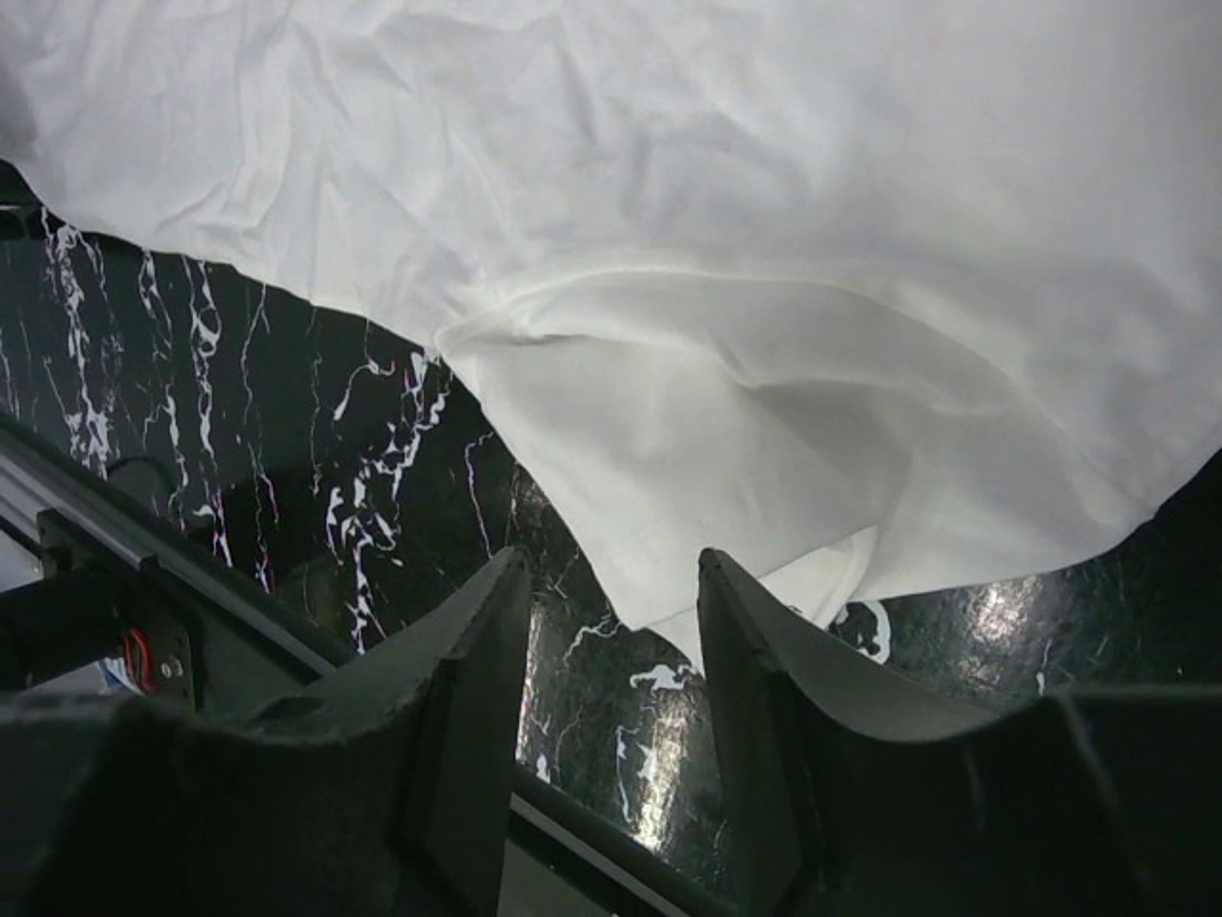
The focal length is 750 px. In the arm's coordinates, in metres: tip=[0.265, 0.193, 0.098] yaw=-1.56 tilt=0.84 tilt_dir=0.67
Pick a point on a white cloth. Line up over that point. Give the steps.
White cloth: pixel (829, 291)
Going straight down, the gripper lands at: (739, 494)
Error right in the picture ≈ 0.013 m
Error up in the picture ≈ 0.052 m
Picture right, in the arm's axes = (cos(yaw), sin(yaw)) = (cos(-1.56), sin(-1.56)) = (0.011, -1.000)
Picture up, in the arm's axes = (-sin(yaw), cos(yaw)) = (1.000, 0.011)
Move = error right · picture right + error up · picture up = 0.013 · (0.011, -1.000) + 0.052 · (1.000, 0.011) = (0.052, -0.012) m
Goal = tip + move = (0.265, 0.193) + (0.052, -0.012) = (0.317, 0.181) m
Distance to move = √(0.052² + (-0.012)²) = 0.053 m
Lined up before the move (within 0.02 m)? 0.053 ≥ 0.02, so no
